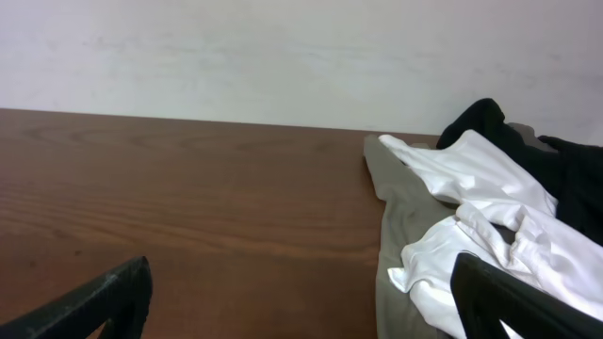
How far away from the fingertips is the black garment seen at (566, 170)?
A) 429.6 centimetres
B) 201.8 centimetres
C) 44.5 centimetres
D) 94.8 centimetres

C)

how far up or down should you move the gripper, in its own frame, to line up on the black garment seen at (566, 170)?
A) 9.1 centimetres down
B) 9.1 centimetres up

A)

